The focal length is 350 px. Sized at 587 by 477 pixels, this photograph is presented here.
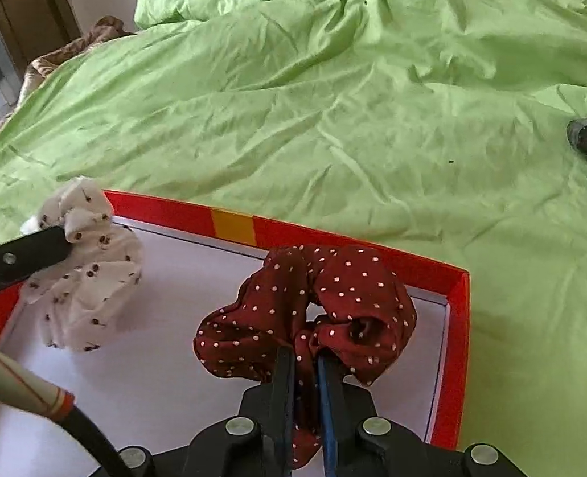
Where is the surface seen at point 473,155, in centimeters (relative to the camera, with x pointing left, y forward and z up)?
(-13.3, 23.0, 6.4)

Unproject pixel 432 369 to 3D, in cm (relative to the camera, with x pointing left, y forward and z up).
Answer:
(-6.5, 14.5, -6.0)

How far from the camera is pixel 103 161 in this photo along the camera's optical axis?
27.5cm

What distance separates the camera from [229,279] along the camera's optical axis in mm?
184

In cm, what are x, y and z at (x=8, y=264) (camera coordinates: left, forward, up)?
(12.6, 11.7, -0.9)

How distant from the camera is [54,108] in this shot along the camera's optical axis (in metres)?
0.365

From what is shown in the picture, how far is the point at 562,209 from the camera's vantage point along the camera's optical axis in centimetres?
19.8

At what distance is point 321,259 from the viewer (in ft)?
0.446

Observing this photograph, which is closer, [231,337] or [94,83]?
[231,337]

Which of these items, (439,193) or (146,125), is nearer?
(439,193)

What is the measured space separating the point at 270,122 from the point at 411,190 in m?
0.137

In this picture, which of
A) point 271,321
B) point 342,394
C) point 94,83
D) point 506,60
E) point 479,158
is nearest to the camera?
point 342,394

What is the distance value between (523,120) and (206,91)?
0.977 ft

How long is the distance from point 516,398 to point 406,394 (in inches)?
2.34

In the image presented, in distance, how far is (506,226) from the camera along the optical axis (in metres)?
0.194

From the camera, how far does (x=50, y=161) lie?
30.0 centimetres

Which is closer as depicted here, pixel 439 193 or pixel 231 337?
pixel 231 337

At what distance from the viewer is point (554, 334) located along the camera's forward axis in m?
0.146

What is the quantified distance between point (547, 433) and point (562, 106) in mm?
283

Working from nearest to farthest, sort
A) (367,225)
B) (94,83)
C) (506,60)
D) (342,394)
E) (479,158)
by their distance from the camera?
(342,394), (367,225), (479,158), (506,60), (94,83)

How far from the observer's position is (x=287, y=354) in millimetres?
110

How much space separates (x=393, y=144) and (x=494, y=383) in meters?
0.178

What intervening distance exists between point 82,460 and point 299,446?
11.4cm
